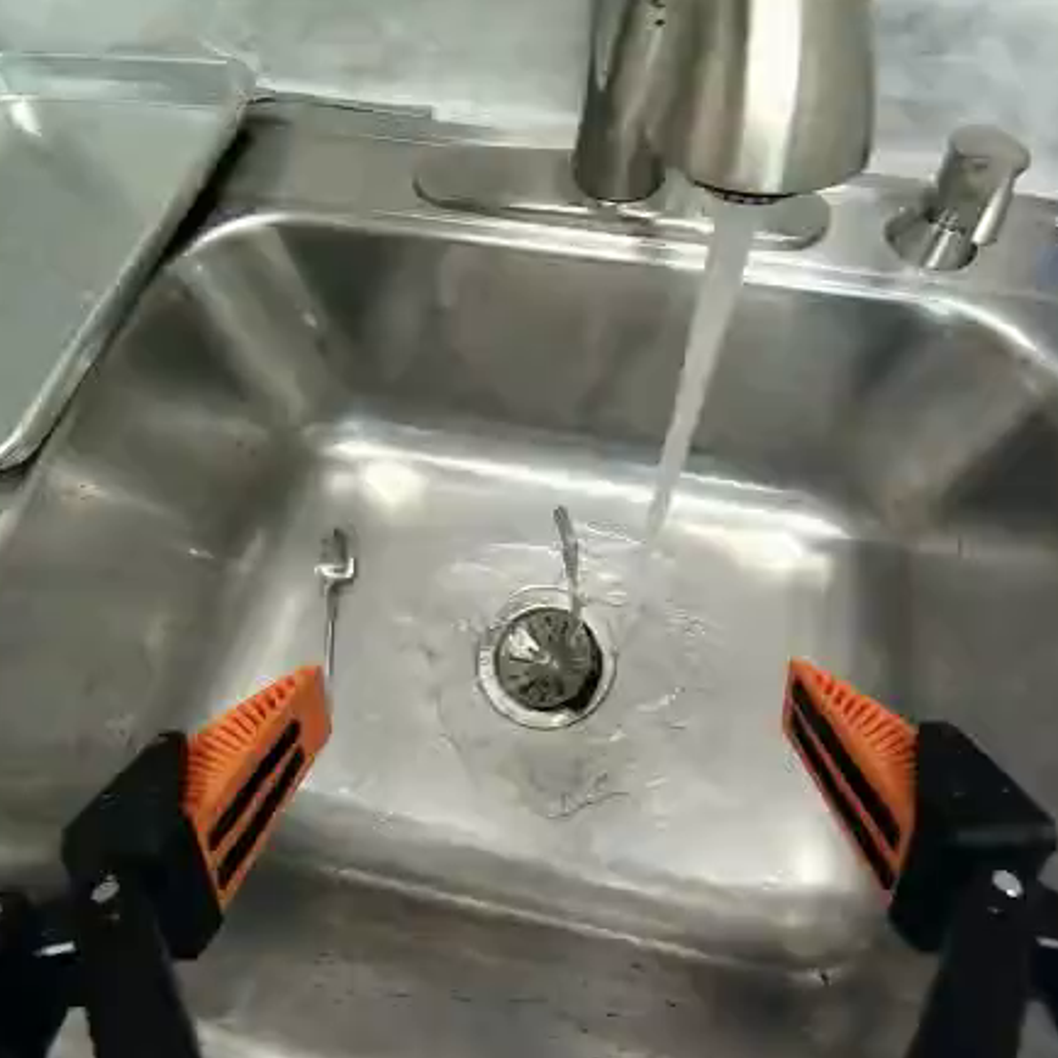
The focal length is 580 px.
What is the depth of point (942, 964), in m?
0.09
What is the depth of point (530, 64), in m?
0.37
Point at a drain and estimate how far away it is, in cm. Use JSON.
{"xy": [547, 671], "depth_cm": 46.3}
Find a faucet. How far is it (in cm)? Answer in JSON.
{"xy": [732, 69], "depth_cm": 11.9}
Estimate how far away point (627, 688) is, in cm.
45.7
